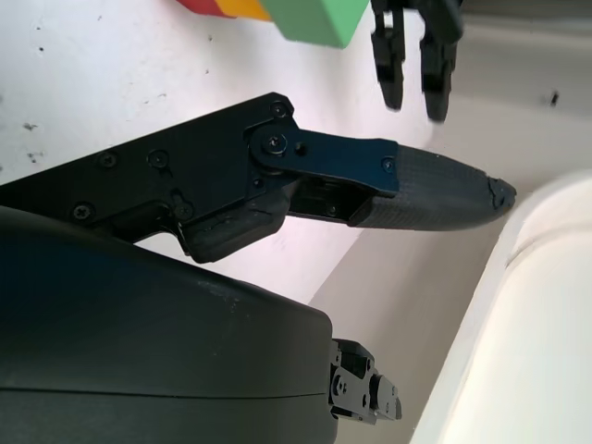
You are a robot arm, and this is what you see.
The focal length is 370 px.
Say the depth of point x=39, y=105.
22.5 cm
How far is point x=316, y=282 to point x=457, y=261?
28.7 cm
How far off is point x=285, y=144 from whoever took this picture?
8.8 cm
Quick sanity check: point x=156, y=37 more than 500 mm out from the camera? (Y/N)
N
